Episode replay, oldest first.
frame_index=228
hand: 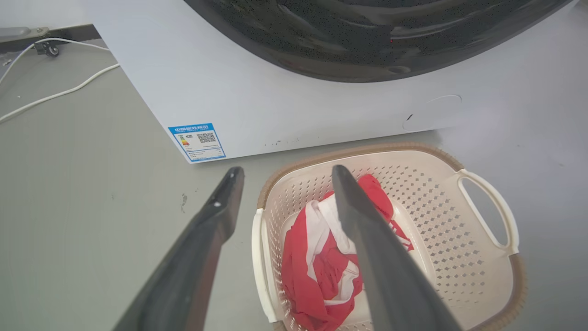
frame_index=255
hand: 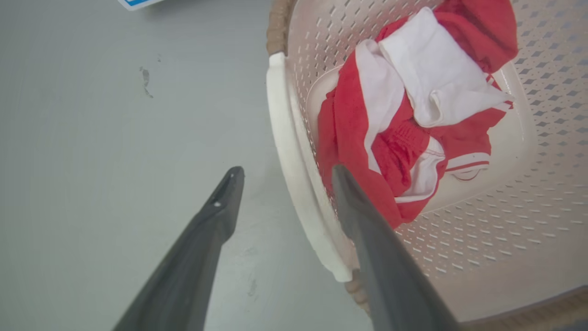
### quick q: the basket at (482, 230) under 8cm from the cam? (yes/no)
no

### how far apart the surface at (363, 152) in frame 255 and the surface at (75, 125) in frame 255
38.1cm

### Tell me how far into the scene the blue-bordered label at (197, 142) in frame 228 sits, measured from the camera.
39.5cm

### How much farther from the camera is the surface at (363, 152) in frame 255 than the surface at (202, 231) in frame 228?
13.0cm

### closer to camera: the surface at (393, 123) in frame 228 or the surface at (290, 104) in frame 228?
the surface at (290, 104) in frame 228

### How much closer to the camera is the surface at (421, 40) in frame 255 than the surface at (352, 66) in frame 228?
8.7cm

